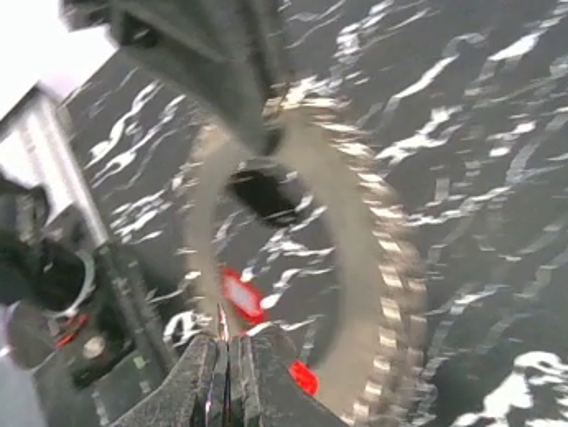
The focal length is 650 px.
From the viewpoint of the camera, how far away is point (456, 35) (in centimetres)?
51.6

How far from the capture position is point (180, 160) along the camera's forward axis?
611 mm

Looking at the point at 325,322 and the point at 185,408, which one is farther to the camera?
the point at 325,322

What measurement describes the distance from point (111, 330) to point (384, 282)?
39.9cm

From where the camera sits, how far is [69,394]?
0.546 metres

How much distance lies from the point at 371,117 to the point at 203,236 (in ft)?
0.859

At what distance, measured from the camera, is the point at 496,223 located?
42.9 cm

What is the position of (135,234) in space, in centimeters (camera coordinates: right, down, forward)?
(-13.8, 2.0, 59.7)

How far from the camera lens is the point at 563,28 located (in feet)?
1.546

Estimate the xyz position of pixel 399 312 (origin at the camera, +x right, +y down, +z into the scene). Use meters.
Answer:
(0.036, 0.031, 0.203)

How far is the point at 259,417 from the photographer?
3.76 inches

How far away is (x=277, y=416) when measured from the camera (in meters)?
0.092

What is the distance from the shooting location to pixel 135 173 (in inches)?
25.06

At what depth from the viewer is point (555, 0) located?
48.5 centimetres

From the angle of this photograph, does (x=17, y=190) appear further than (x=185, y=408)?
Yes

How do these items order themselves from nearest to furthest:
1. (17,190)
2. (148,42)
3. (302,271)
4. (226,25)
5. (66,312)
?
(226,25) < (148,42) < (302,271) < (17,190) < (66,312)

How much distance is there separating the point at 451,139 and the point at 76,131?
1.426 ft

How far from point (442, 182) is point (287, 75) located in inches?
9.76

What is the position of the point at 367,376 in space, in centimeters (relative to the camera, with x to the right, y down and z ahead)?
(2.8, 5.5, 21.6)

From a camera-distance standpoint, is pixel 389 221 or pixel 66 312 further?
pixel 66 312

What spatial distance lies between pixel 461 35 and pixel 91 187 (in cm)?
38.2

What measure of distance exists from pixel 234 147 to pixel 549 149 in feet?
0.845

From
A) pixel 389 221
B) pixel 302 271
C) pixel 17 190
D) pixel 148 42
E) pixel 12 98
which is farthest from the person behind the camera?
pixel 12 98
